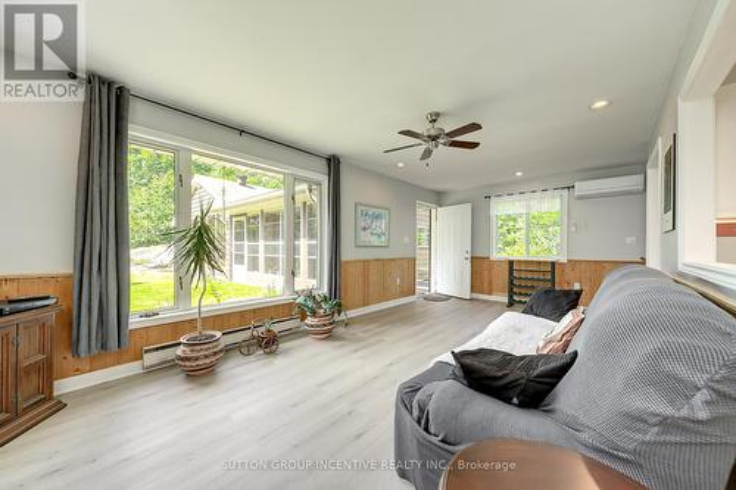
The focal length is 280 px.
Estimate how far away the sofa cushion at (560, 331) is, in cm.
156.6
